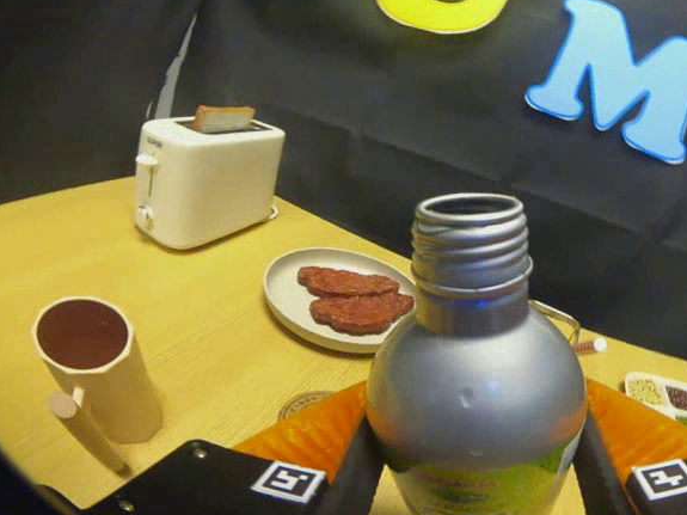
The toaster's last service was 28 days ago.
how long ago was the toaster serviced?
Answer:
28 days ago
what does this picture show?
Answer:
A tabletop breakfast-style setup seen from a gripper camera, with a bottle held up close in front.
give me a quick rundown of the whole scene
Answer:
A gripper is holding an open silver bottle over a light wooden table. On the table there's a toaster with bread in it, a plate with two pieces of reddish-brown meat, and a mug. A dark cloth with big colourful letters hangs behind.
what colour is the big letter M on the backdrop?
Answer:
The M is light blue.
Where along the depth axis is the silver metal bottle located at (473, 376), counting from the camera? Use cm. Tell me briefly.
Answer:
8.6 centimeters from the camera.
